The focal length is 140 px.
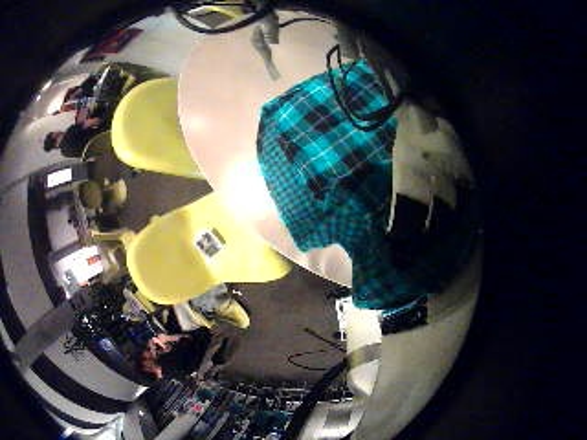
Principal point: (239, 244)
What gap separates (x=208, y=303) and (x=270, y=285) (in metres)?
0.60

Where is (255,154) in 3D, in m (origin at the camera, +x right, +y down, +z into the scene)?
(0.029, -0.153, 0.209)

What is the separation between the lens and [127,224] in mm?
2183

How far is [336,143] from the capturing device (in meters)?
0.14

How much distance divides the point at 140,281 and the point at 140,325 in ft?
3.75

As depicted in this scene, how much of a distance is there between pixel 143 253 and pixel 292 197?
2.122 feet

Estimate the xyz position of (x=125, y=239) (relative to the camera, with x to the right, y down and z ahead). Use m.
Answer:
(-1.268, -0.054, 1.268)

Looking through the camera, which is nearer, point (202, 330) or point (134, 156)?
point (134, 156)

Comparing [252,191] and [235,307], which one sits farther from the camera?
[235,307]

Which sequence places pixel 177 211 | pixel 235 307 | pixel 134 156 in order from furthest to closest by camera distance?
pixel 235 307 > pixel 177 211 > pixel 134 156

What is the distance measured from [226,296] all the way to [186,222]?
887 mm

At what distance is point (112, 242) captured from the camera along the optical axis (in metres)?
2.09

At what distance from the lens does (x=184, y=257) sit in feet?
2.44

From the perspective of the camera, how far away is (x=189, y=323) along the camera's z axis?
1.14 metres

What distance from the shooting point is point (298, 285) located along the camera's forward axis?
112.2 cm

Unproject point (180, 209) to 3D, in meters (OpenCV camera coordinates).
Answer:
(-0.305, -0.180, 0.678)

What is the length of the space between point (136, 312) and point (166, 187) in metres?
1.41

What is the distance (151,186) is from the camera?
59.62 inches

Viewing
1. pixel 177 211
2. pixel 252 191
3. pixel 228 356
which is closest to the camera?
pixel 252 191

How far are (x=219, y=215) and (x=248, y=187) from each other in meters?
0.44

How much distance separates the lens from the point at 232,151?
22.4 centimetres

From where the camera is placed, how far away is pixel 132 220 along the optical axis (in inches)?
79.58

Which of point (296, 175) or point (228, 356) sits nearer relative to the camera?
point (296, 175)
